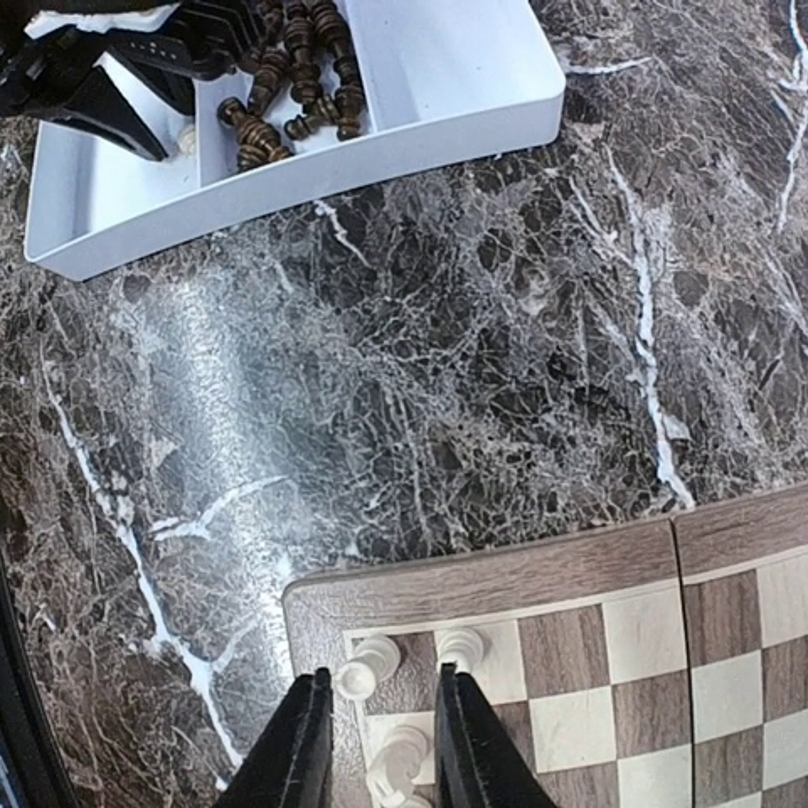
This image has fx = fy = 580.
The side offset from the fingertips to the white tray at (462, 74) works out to 1.5 in right.
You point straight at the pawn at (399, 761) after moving 0.2 in right and 3.9 in down.
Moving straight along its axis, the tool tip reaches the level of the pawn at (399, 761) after 1.6 in.
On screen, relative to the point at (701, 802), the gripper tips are higher.
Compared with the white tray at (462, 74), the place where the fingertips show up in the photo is lower.
